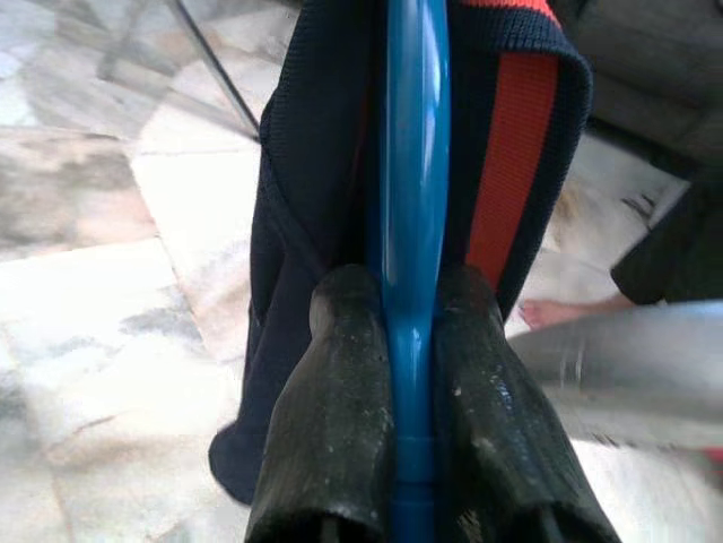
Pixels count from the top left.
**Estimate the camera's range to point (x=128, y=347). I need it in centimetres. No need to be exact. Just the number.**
77

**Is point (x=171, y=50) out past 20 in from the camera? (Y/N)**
Y

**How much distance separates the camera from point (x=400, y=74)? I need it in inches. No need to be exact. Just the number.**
3

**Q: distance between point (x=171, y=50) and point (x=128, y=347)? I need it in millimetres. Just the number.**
803

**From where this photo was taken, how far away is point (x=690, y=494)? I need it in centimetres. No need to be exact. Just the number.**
93

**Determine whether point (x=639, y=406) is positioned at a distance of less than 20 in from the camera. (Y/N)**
Y

